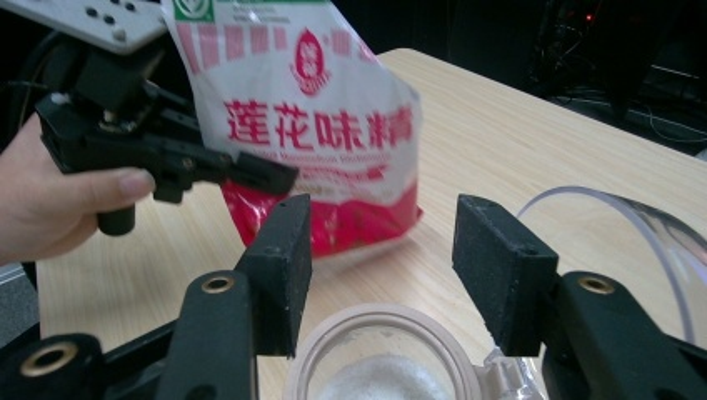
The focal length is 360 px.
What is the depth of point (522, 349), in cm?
7.5
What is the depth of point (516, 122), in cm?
45.7
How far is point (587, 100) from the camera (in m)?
1.624
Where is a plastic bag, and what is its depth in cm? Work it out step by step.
Location: (302, 104)
Edge pixels: (249, 151), (362, 42)
Size in the image = √((362 − 249)² + (151 − 42)²) = 157 px
Real size ≈ 9.4 cm
Depth = focal length × real size ÷ size in the image = 360 × 9.4 ÷ 157 = 21.6 cm
